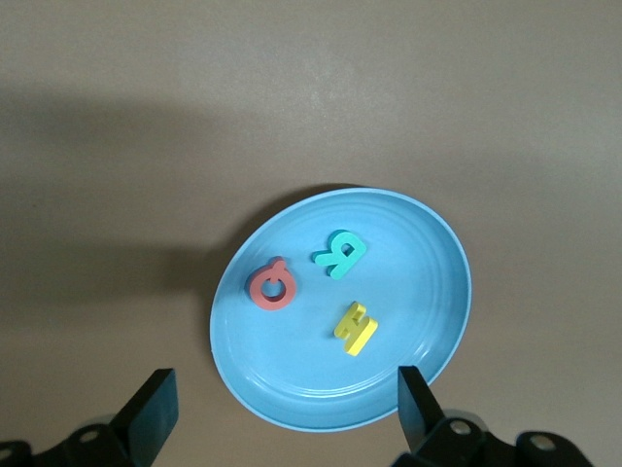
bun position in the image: Not found.
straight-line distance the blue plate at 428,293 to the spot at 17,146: 0.286 m.
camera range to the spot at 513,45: 0.260 m.
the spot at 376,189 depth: 0.243 m.
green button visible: Nope.
